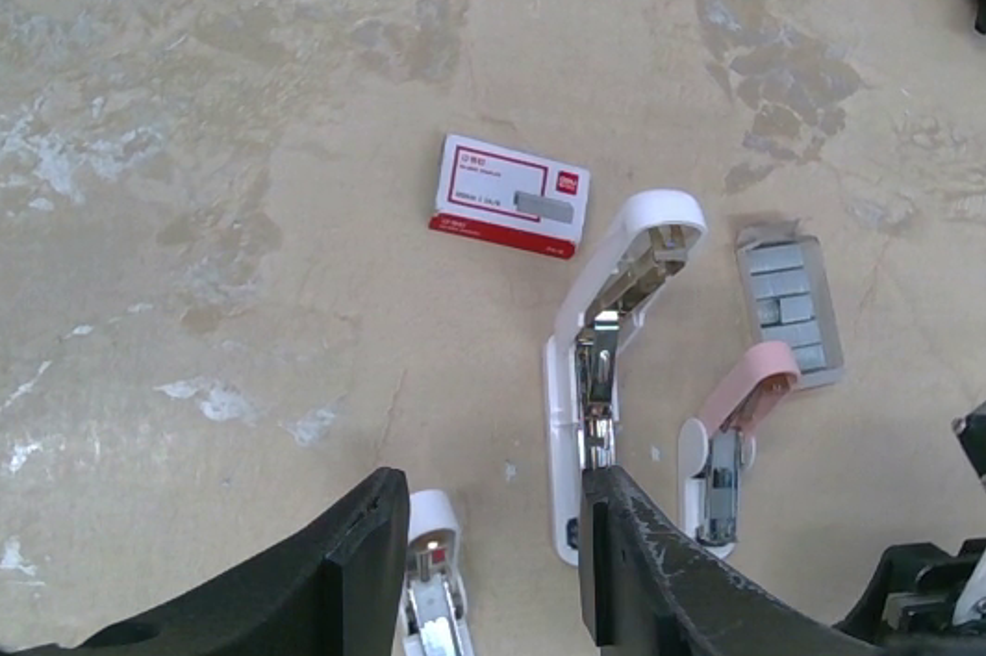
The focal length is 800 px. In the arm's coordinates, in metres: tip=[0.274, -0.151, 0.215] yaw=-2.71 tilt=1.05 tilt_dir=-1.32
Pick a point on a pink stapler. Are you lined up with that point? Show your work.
Pink stapler: at (716, 445)
Spot straight below the gripper: (386, 495)
Offset right in the image ≈ 0.145 m
Offset up in the image ≈ 0.023 m
Image right, in the arm's axes = (cos(yaw), sin(yaw)) = (cos(-2.71), sin(-2.71)) = (-0.908, -0.418)
Image up, in the arm's axes = (-sin(yaw), cos(yaw)) = (0.418, -0.908)
Move = offset right * image right + offset up * image up = 0.145 * (-0.908, -0.418) + 0.023 * (0.418, -0.908) = (-0.122, -0.081) m
New position = tip + move = (0.274, -0.151) + (-0.122, -0.081) = (0.152, -0.232) m
Distance to move = sqrt((-0.122)^2 + (-0.081)^2) = 0.146 m
Lined up (within 0.02 m)? 0.146 >= 0.02, so no
